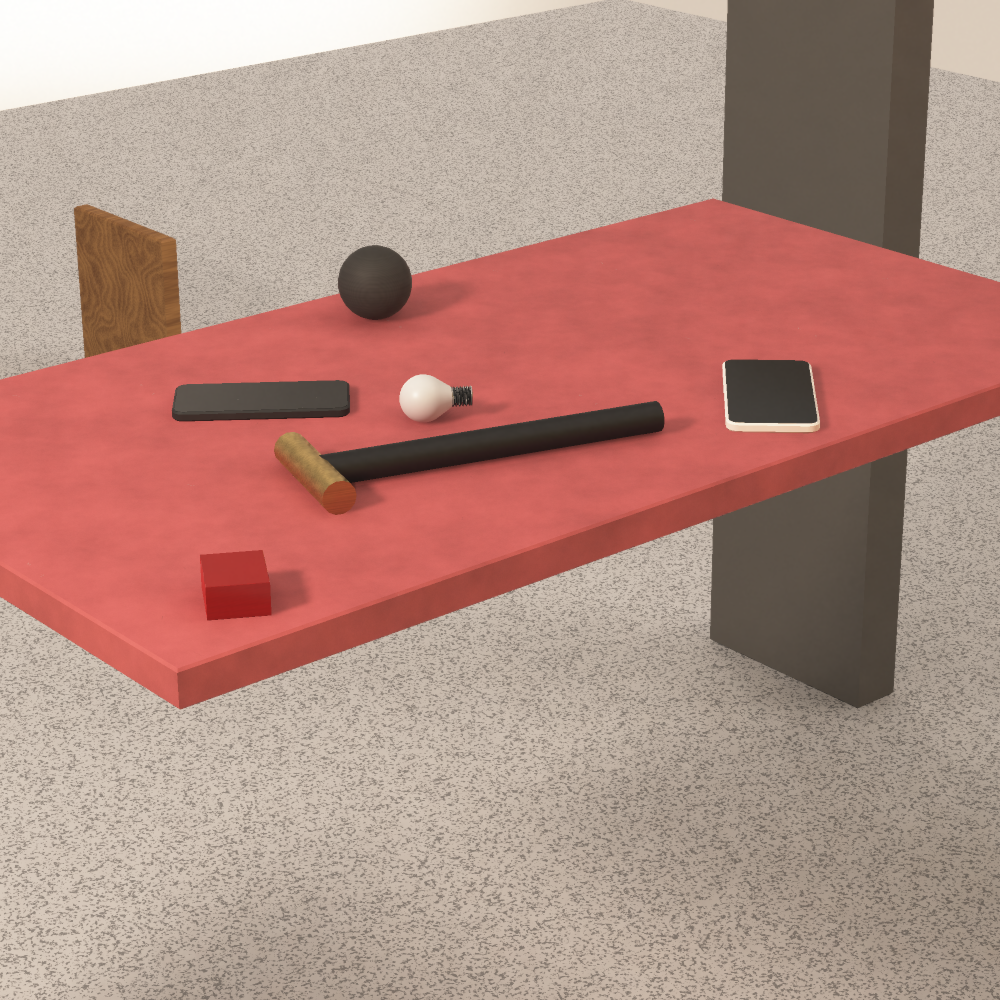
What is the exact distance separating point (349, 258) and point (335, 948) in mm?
1035

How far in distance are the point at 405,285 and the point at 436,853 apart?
1.118 metres

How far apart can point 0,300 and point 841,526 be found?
2383 mm

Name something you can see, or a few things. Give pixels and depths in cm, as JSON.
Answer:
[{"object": "hammer", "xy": [454, 449], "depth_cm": 194.5}, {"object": "phone", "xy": [261, 400], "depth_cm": 207.6}]

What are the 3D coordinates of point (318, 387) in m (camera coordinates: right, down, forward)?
(-0.150, -0.093, 2.104)

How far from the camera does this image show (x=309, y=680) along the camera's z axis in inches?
143.12

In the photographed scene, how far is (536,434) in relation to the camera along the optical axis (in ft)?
6.464

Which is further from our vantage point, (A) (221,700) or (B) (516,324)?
(A) (221,700)

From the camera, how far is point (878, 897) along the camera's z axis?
121.39 inches

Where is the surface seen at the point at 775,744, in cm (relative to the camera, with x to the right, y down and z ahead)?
(37.4, 33.2, 344.7)

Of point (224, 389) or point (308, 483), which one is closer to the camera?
point (308, 483)

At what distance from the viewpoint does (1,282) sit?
5378mm

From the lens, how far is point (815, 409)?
2.048 metres

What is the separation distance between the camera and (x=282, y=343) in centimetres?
223.3

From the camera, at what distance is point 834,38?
325.3 cm

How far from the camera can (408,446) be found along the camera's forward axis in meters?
1.935

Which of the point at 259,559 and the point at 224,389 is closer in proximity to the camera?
the point at 259,559

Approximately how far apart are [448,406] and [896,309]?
49.2 centimetres
